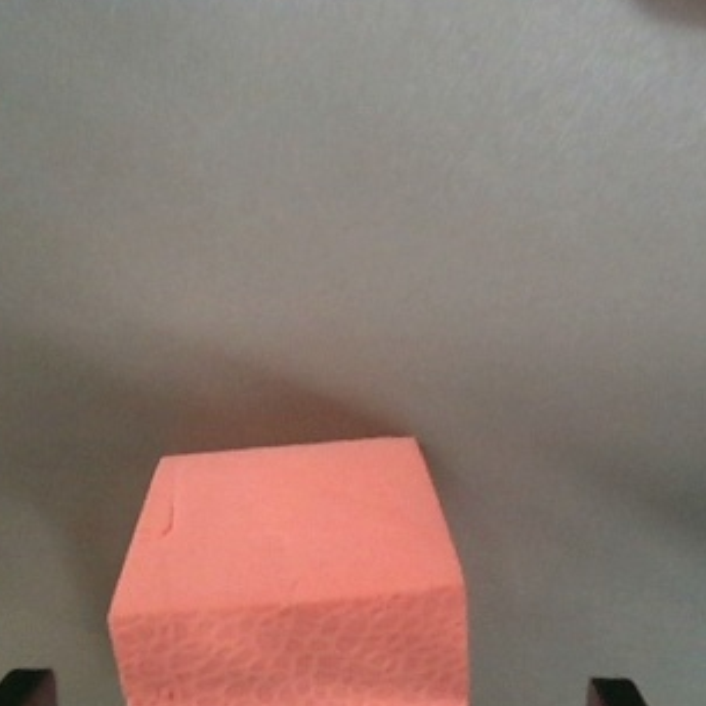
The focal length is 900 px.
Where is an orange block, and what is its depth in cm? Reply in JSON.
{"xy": [288, 609], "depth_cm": 14.2}
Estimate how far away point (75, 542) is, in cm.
20.6
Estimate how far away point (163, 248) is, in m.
0.18
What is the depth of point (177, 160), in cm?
17.8
